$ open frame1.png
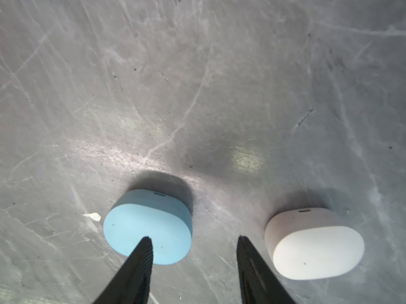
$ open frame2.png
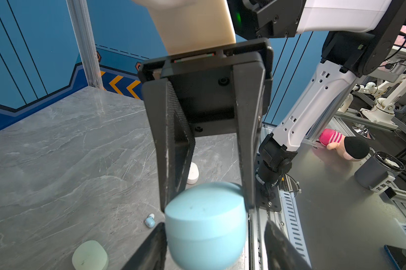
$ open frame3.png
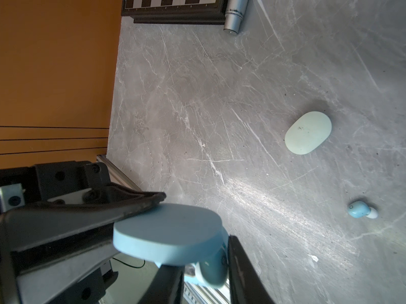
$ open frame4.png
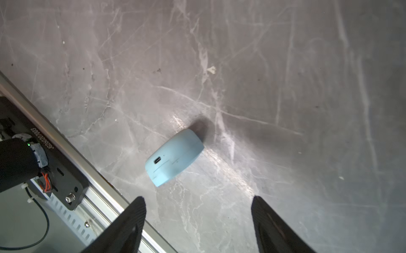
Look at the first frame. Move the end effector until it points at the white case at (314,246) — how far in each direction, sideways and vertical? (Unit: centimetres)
7.9 centimetres right / 2.3 centimetres down
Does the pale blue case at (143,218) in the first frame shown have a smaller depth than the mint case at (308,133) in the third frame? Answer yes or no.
yes
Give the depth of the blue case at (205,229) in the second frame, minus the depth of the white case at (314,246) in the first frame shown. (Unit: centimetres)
-5.1 centimetres
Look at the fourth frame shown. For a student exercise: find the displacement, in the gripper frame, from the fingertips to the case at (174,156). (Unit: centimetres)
1.7 centimetres left / 1.4 centimetres up / 2.7 centimetres forward
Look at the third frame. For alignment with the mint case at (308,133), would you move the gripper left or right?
right
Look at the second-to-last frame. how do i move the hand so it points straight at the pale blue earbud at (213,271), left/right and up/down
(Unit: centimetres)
0.5 centimetres right / 1.9 centimetres down
